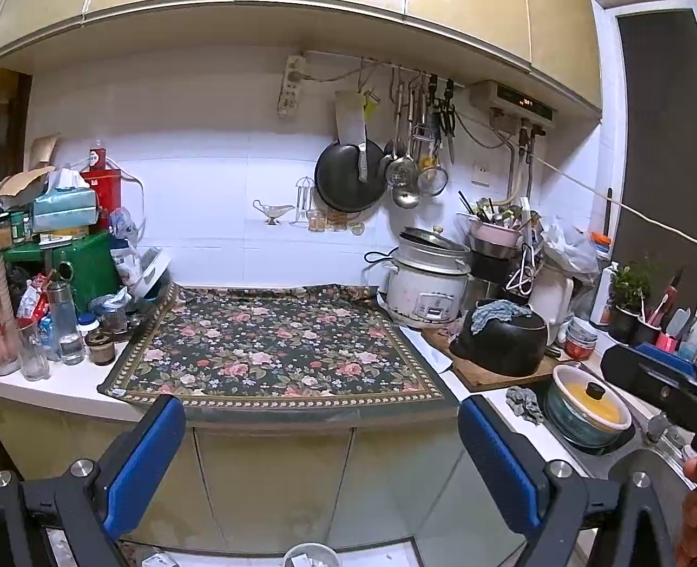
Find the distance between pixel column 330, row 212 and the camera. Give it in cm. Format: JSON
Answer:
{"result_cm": 105.5}
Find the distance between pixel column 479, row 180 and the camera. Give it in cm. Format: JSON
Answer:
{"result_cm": 113.1}
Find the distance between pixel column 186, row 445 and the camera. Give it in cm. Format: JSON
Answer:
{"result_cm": 58.2}
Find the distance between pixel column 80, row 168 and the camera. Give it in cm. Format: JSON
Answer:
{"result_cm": 74.4}
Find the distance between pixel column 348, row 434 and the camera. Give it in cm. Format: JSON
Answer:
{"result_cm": 65.9}
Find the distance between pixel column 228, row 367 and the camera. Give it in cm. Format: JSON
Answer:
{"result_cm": 68.1}
